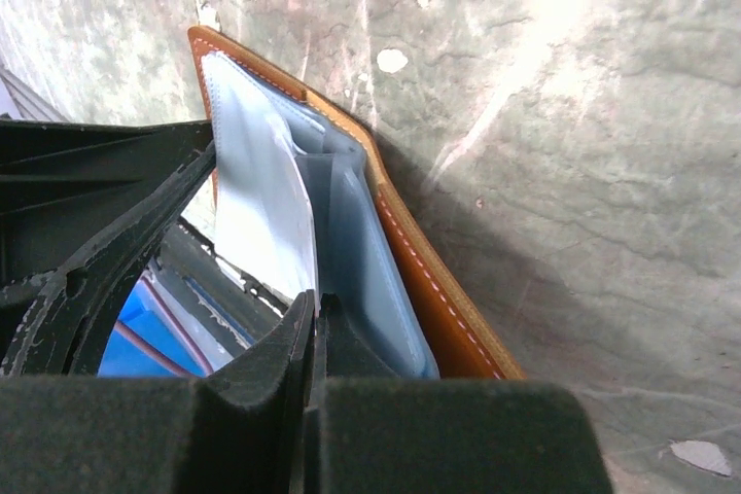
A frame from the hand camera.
Input: Please estimate the fingertips' distance from the card holder at (312, 252). A rough figure will do. Reply in plain English.
Output: Measured from the fingertips, the card holder at (312, 252) is 26 millimeters away.
